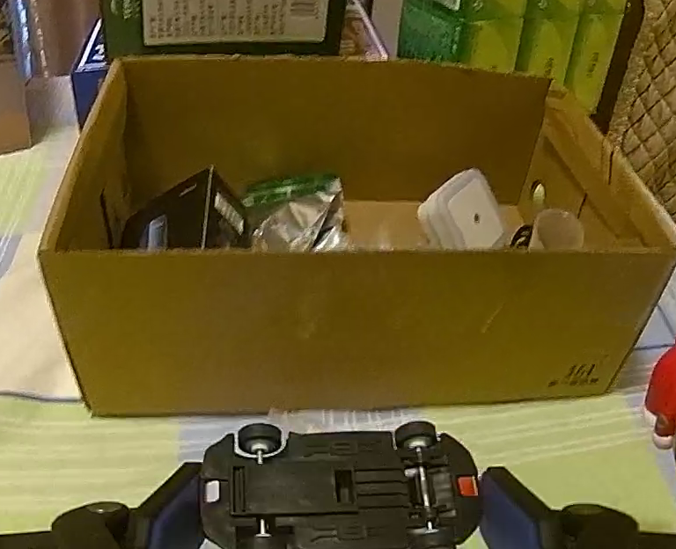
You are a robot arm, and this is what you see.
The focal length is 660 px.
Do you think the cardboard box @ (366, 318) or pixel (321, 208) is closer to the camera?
The cardboard box @ (366, 318), it seems.
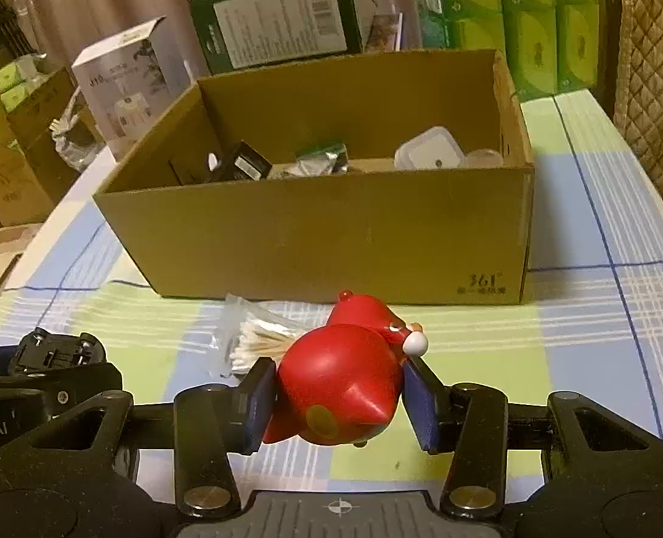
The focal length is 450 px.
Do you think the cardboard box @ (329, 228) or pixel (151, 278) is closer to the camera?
The cardboard box @ (329, 228), it seems.
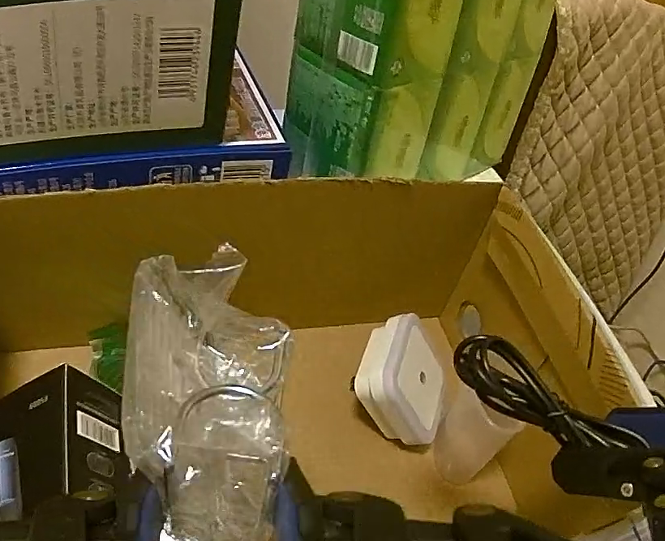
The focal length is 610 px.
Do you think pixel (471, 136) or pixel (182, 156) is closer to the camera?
Pixel (182, 156), it seems.
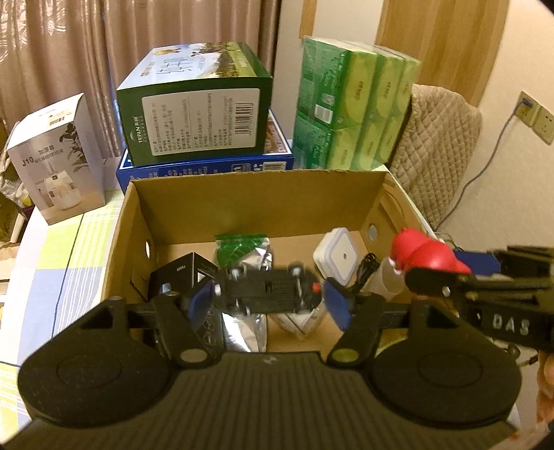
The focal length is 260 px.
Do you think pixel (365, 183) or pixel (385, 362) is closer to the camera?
Pixel (385, 362), it seems.
